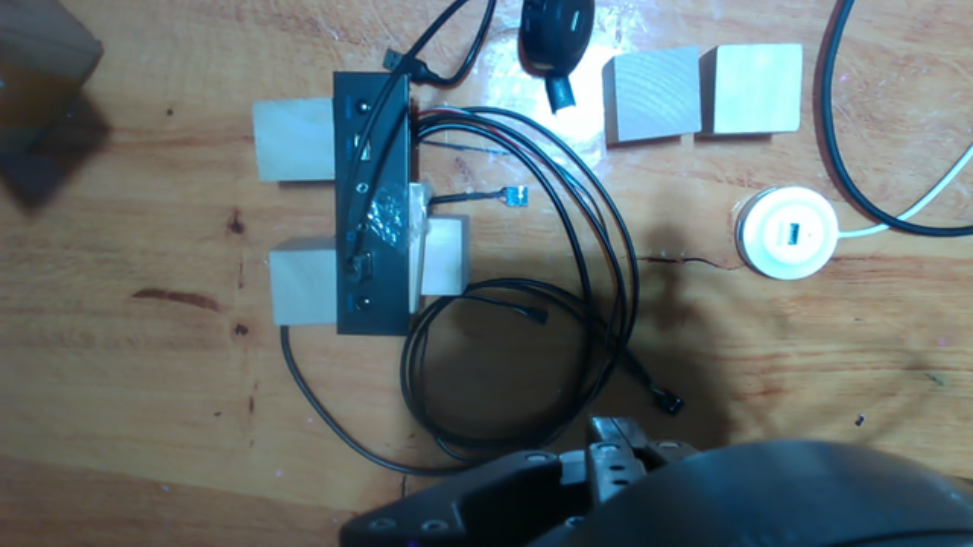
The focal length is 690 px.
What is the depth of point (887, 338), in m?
0.468
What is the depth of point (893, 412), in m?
0.476
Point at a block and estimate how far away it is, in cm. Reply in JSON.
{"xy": [649, 78], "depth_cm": 40.0}
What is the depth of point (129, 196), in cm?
47.5
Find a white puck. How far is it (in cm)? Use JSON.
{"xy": [788, 219], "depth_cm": 43.8}
